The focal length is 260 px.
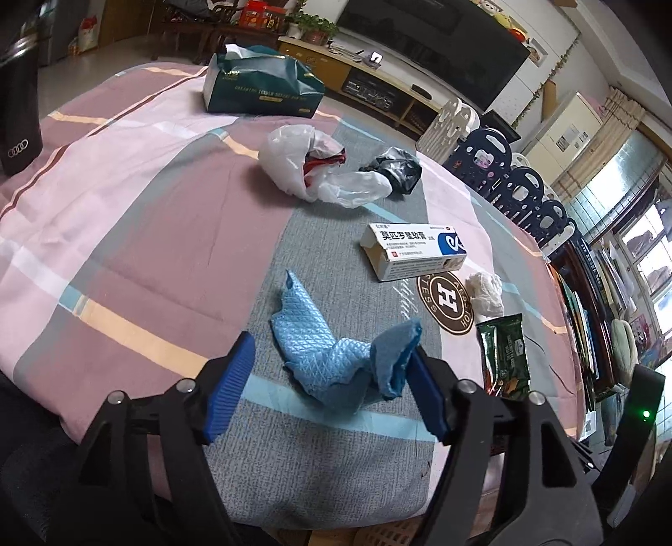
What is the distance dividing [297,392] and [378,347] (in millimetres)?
61

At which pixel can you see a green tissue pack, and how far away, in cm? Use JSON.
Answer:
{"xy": [261, 87], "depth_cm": 25.9}

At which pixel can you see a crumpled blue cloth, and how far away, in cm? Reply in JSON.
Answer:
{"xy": [311, 340], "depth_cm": 14.8}

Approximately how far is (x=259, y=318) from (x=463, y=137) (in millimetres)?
1562

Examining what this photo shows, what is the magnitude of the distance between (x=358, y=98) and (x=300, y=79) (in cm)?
197.8

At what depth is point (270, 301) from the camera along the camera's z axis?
6.45 inches

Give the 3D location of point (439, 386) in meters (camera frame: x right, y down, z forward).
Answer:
(0.038, 0.039, 0.074)

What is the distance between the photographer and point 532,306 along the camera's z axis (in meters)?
0.33

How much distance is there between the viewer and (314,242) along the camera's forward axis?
208mm

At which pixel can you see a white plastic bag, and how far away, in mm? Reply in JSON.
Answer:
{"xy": [299, 162], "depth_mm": 194}

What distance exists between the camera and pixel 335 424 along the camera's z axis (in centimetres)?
13.4

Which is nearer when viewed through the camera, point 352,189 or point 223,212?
point 223,212

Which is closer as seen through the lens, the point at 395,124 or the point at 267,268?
the point at 267,268

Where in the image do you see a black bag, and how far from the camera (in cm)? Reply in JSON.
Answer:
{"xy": [395, 167], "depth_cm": 27.8}

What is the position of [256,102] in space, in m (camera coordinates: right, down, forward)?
(-0.088, -0.217, 0.274)

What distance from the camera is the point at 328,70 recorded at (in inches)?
64.46

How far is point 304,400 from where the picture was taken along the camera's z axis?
136 millimetres

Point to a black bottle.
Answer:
(17,104)

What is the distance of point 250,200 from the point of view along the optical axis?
0.21m

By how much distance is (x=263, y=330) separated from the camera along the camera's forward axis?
152 millimetres

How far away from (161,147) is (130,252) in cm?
12.9

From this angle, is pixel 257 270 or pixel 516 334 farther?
pixel 516 334
